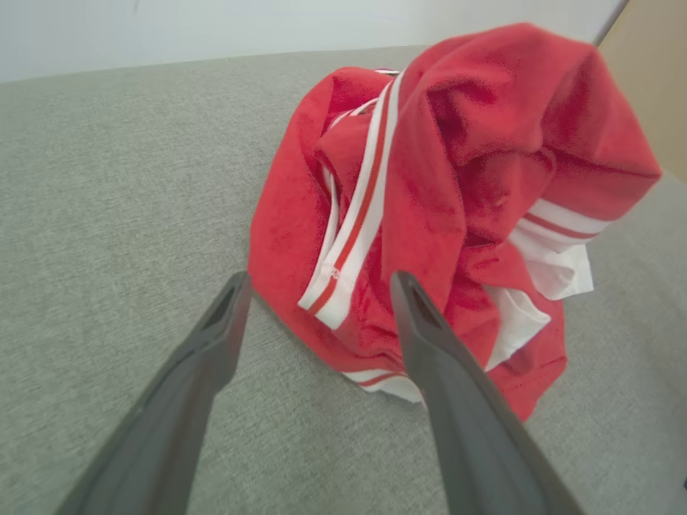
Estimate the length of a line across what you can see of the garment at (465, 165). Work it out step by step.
True span ~ 14.1 cm
Edges: (358, 383), (534, 27)
Span in pixels = sqrt((534 - 358)**2 + (383 - 27)**2) = 397 px
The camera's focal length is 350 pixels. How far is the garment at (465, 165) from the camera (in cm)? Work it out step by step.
Depth = focal length * true span / span in pixels = 350 * 14.1 / 397 = 12.4 cm
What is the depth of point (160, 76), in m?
0.288
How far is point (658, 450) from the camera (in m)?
0.185
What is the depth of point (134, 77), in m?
0.278
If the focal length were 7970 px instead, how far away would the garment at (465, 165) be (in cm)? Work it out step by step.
Depth = focal length * true span / span in pixels = 7970 * 14.1 / 397 = 283.1 cm
